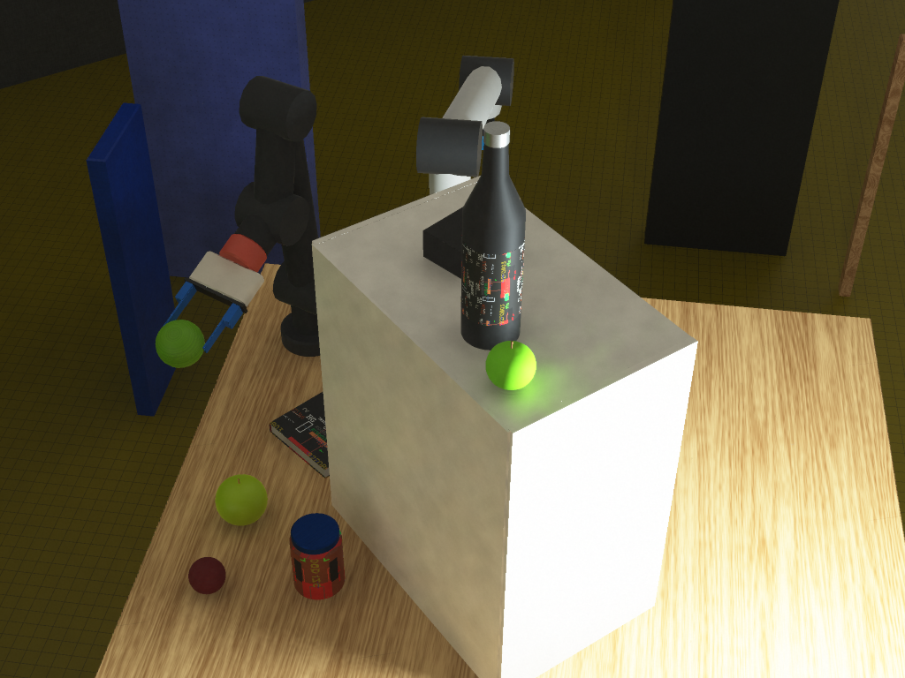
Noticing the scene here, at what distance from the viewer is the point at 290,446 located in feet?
7.54

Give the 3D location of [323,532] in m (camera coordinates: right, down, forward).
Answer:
(-0.193, 0.289, 1.996)

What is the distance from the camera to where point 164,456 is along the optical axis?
11.677 feet

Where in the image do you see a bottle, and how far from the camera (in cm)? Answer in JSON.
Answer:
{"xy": [492, 248], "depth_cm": 158.3}

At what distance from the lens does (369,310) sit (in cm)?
177.5

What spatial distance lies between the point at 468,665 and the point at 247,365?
2.544ft

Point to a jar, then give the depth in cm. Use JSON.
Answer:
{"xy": [316, 556], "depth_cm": 198.3}

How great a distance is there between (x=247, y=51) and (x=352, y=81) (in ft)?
4.94

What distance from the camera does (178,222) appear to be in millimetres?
4010

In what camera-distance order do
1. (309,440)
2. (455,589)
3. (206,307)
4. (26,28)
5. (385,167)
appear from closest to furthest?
1. (455,589)
2. (309,440)
3. (206,307)
4. (385,167)
5. (26,28)

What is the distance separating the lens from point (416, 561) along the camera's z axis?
1.98 m

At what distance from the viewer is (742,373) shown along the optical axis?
2.45 metres

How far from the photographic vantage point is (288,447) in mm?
2300

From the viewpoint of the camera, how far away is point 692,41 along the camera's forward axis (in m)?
3.82

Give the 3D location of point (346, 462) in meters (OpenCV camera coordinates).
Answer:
(-0.163, 0.190, 2.065)

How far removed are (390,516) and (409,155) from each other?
9.322 ft

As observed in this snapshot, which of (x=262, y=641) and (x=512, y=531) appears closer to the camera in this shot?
(x=512, y=531)

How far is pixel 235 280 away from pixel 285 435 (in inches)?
11.54

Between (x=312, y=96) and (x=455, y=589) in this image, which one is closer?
(x=455, y=589)
